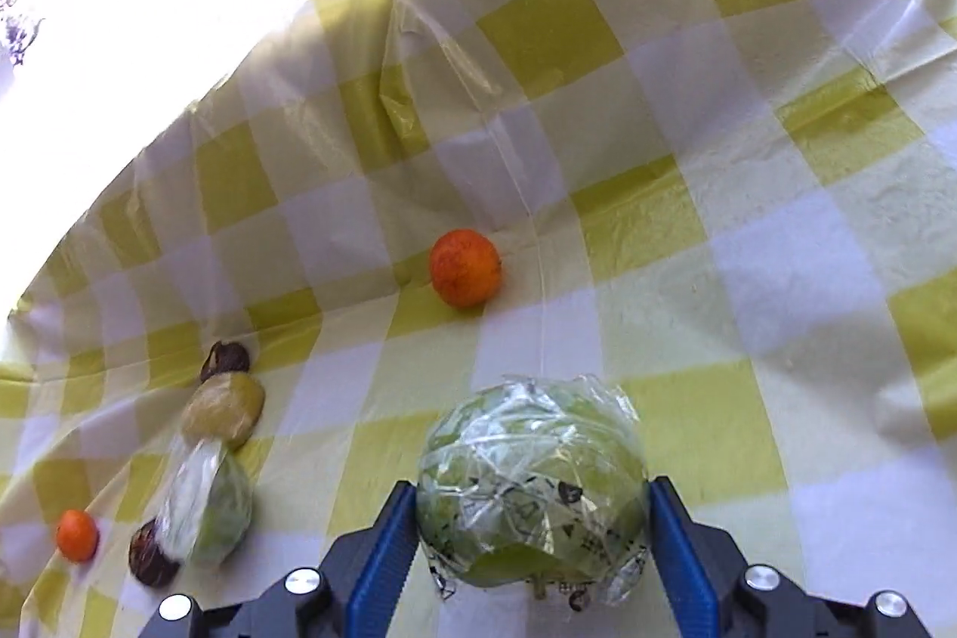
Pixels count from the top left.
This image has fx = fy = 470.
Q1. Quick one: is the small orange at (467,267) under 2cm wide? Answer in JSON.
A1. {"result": false}

